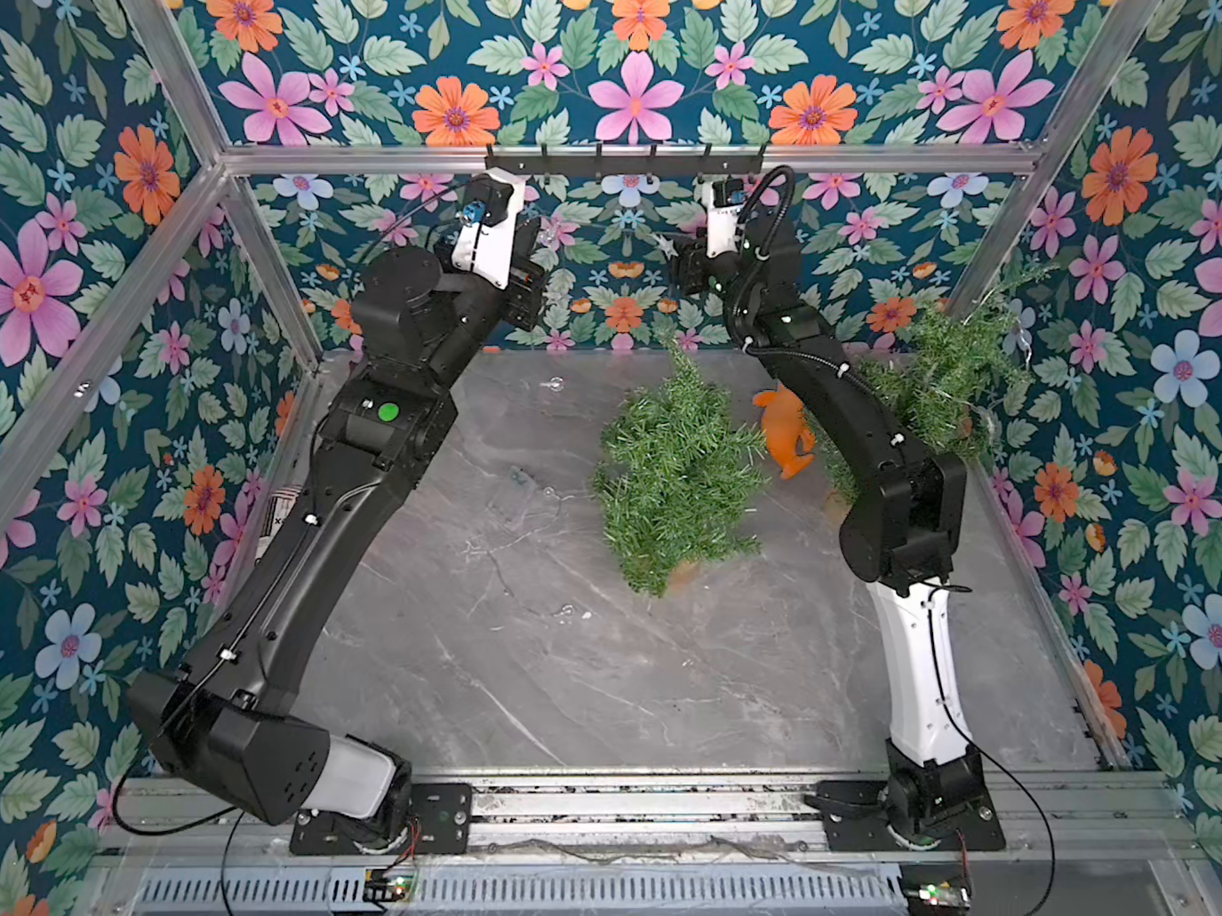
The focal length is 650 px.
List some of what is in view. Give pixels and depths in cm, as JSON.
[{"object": "aluminium frame struts", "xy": [235, 166], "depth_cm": 94.6}]
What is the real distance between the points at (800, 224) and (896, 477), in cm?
59.7
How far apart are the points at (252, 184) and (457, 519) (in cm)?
60.0
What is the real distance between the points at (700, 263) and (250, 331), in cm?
75.3
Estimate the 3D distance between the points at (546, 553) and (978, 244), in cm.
86.7
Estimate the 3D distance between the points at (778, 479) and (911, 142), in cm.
53.4
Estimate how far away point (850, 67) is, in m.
0.867
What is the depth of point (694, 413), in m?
0.686
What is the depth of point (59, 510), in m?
0.701
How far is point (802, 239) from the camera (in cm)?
107.8
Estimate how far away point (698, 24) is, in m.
0.821
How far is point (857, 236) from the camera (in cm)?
107.7
